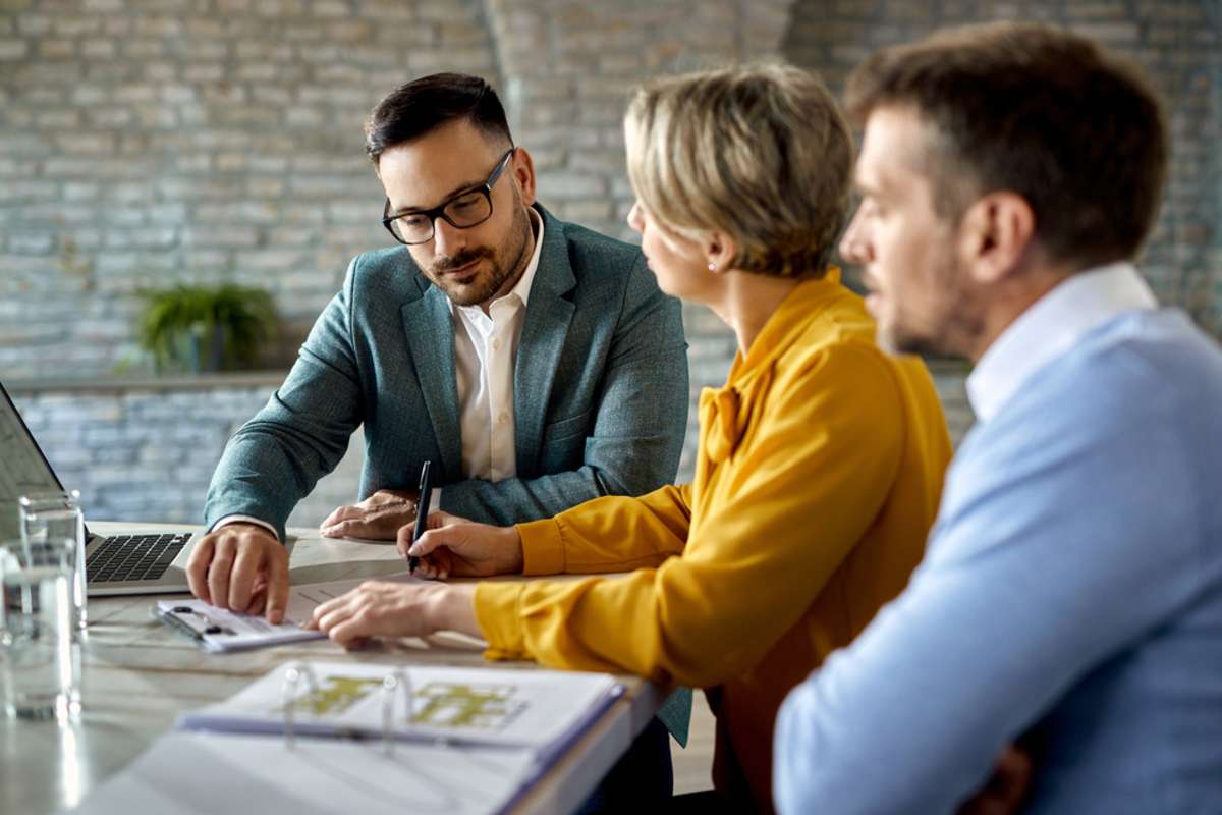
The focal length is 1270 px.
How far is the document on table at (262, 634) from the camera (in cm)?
144.9
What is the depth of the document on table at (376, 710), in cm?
112.4
